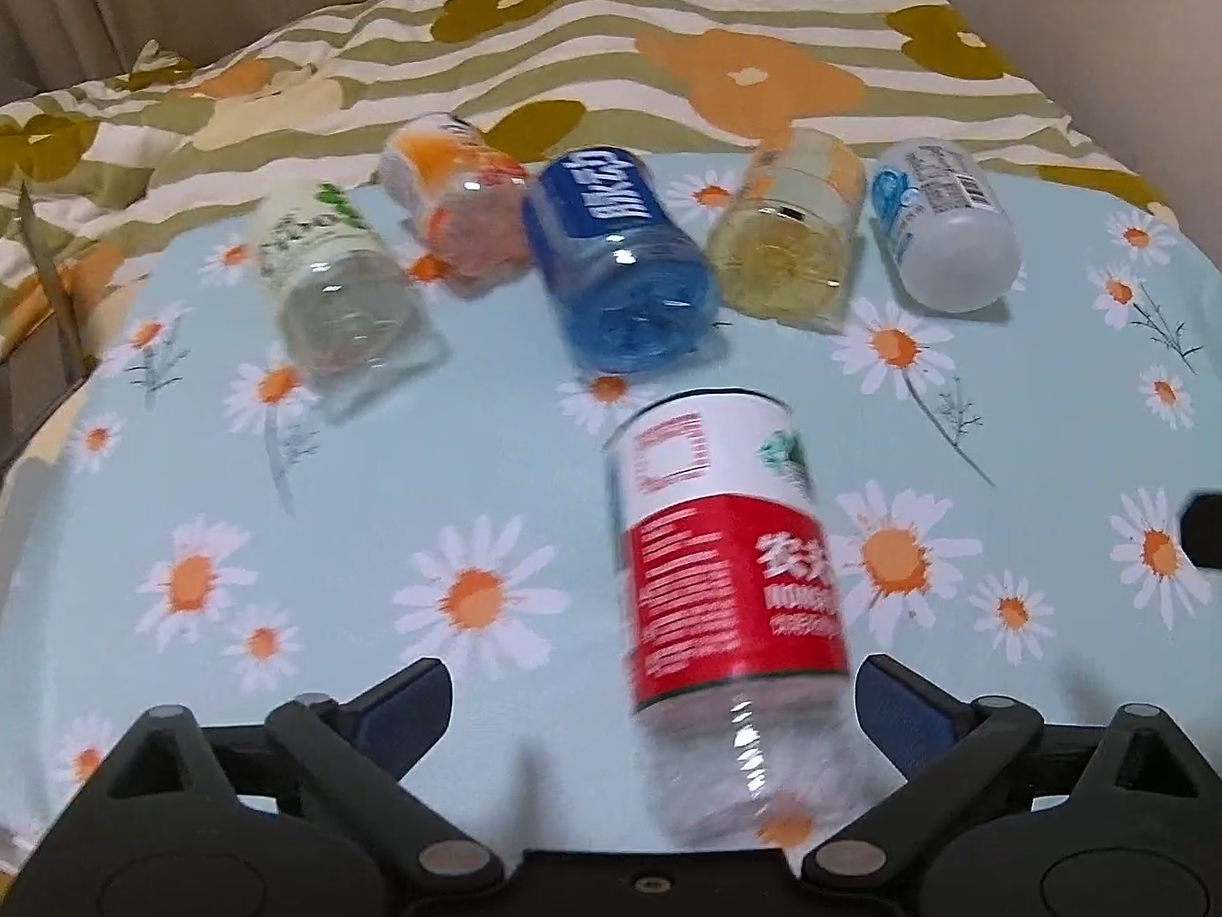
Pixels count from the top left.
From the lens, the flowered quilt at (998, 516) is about 0.239 m away.
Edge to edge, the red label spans 0.056 m.
